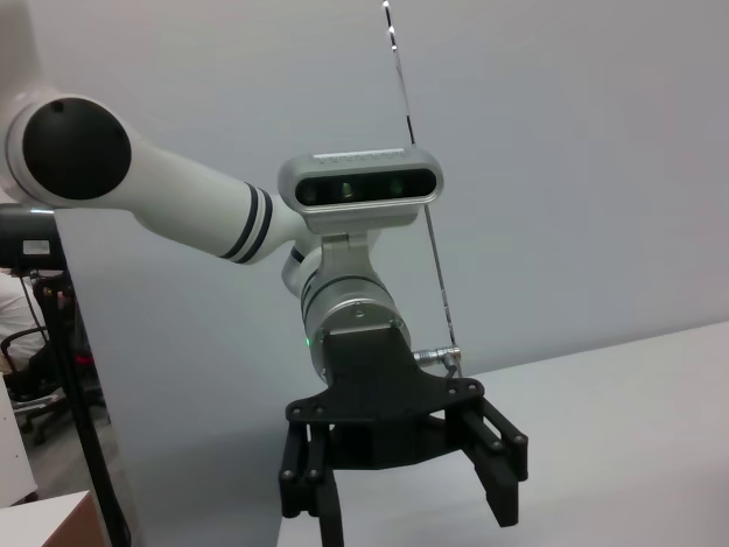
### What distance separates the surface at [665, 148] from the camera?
About 31.0 inches

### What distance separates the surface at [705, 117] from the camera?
About 30.8 inches

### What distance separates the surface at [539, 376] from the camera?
About 30.7 inches

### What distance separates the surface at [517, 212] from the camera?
About 31.4 inches

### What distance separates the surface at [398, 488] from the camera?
About 23.2 inches

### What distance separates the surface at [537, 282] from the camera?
About 31.9 inches

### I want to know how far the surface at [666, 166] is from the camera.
About 31.1 inches

